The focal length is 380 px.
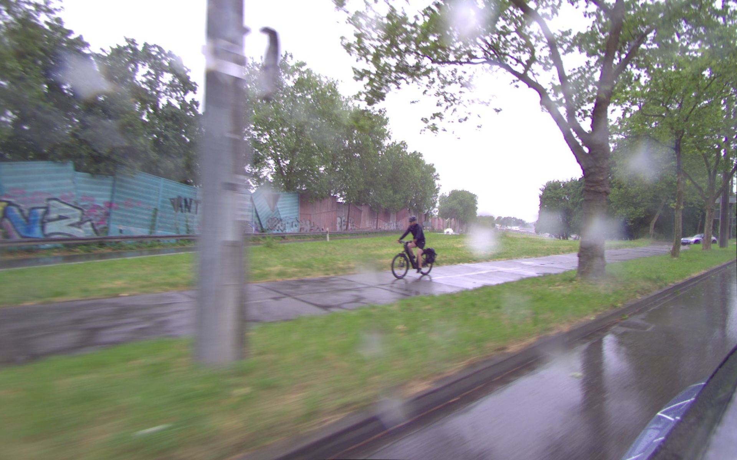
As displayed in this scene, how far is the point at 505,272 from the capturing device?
12888 mm

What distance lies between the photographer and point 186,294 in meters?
7.95

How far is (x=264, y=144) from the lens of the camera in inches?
1400

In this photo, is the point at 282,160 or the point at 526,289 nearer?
the point at 526,289

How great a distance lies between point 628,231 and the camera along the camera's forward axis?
61.9 metres

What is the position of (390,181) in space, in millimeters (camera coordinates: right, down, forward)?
(4723, -7397, 65645)

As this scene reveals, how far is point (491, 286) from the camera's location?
951 cm

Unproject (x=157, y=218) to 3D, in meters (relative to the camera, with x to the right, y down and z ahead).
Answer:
(-13.63, -0.46, 25.16)

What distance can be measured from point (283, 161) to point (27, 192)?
26.8m

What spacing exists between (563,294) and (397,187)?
6052 cm

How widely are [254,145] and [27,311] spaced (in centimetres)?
3092

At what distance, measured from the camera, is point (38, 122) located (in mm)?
19942

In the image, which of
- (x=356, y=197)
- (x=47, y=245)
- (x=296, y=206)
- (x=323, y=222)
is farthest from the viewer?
(x=356, y=197)

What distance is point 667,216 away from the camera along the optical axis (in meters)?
62.8

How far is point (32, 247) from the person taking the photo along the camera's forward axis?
18.5 m

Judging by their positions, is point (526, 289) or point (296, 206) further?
point (296, 206)

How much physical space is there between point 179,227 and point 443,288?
23000mm

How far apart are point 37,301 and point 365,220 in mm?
52139

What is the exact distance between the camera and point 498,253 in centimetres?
2001

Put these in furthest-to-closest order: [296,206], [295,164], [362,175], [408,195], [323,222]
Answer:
1. [408,195]
2. [362,175]
3. [323,222]
4. [296,206]
5. [295,164]

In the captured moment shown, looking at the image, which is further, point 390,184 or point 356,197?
point 390,184

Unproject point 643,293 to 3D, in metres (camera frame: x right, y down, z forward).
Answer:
(6.02, 1.41, 8.19)

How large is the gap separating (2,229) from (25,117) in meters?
6.74
